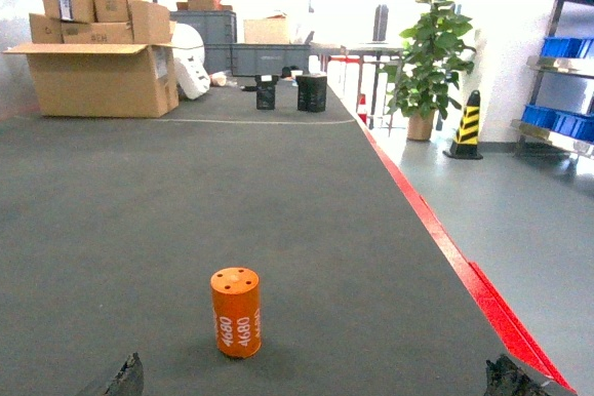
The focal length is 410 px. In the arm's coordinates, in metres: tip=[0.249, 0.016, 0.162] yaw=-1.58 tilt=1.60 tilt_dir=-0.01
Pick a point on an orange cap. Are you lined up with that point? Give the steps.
Orange cap: pixel (236, 311)
Spot straight below the gripper: below the picture
Offset right in the picture ≈ -0.047 m
Offset up in the picture ≈ 0.221 m
Picture right, in the arm's axes = (cos(yaw), sin(yaw)) = (cos(-1.58), sin(-1.58)) = (-0.009, -1.000)
Picture up, in the arm's axes = (-sin(yaw), cos(yaw)) = (1.000, -0.009)
Move = offset right × picture right + offset up × picture up = -0.047 × (-0.009, -1.000) + 0.221 × (1.000, -0.009) = (0.221, 0.045) m
Target = tip + move = (0.249, 0.016) + (0.221, 0.045) = (0.470, 0.061) m
Length of the move = √(0.221² + 0.045²) = 0.226 m
Lined up (within 0.02 m)? 0.226 ≥ 0.02, so no
